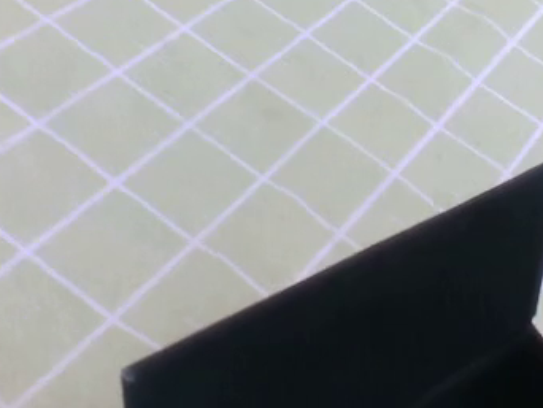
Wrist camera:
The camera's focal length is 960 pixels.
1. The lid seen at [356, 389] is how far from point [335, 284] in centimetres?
4.7
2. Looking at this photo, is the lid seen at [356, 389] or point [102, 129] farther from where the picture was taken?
point [102, 129]
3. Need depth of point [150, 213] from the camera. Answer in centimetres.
36.5
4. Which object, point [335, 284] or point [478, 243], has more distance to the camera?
point [478, 243]
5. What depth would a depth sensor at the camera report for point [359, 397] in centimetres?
28.8
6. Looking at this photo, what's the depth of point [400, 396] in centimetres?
30.5
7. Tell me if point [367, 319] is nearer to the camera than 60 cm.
yes
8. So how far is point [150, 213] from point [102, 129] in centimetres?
4.5
